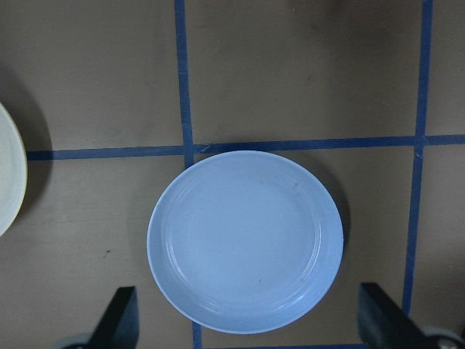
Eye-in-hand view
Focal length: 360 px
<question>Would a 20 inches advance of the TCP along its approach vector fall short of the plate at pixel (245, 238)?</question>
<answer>No</answer>
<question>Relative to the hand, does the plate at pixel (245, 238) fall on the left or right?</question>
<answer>Right</answer>
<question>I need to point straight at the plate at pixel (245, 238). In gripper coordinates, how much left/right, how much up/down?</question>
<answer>Right 0.6 inches; down 1.9 inches</answer>
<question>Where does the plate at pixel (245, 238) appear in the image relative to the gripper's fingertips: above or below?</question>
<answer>Above</answer>
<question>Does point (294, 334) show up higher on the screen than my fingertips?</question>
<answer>No</answer>
